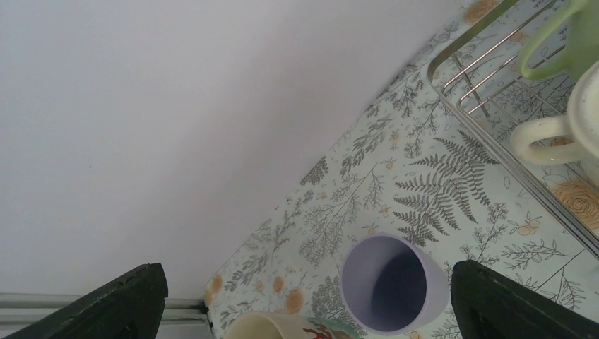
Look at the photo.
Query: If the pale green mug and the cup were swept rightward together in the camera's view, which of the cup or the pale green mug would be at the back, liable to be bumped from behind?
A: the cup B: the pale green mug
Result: A
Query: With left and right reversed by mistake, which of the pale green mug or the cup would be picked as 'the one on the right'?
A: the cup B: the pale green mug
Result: A
